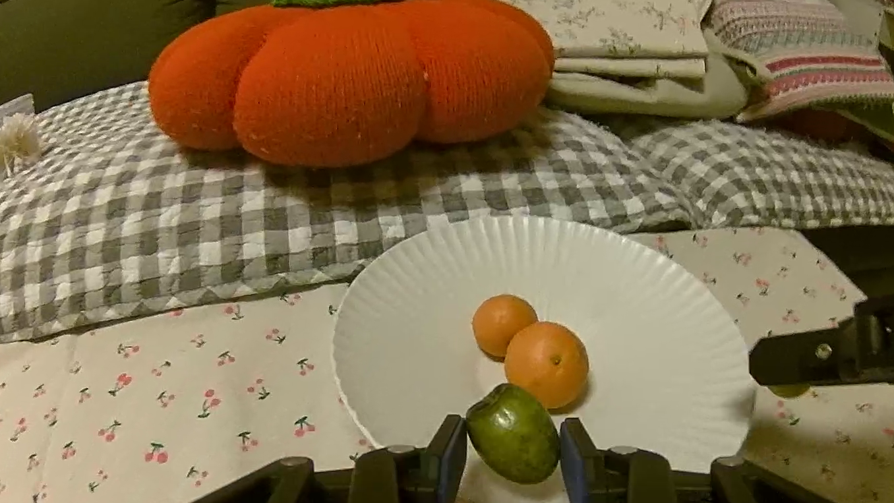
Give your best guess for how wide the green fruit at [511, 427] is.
3.1 cm
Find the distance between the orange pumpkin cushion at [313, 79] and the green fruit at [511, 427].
23.9 cm
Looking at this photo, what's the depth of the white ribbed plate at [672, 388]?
24.7 cm
